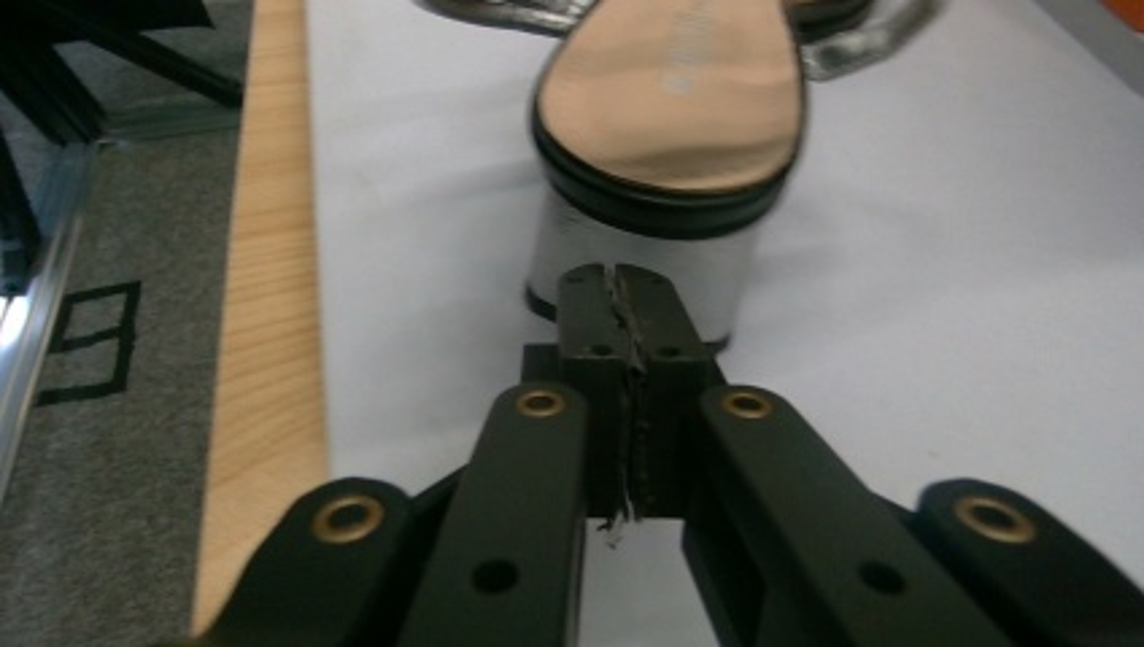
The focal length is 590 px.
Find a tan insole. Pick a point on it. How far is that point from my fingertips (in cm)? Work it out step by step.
Where the fingertips would meet: at (624, 334), depth: about 11.2 cm
Tan insole: at (670, 101), depth: about 11.0 cm
Ahead = object depth - fingertip depth = 11.0 - 11.2 = -0.2 cm
Right of the fingertips: about 0.9 cm
Down from the fingertips: about -4.4 cm
Total distance = sqrt(ahead^2 + right^2 + down^2) = sqrt((-0.2)^2 + 0.9^2 + (-4.4)^2) = 4.5 cm
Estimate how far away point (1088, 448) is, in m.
0.130
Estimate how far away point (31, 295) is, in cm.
89.9
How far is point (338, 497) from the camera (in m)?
0.062
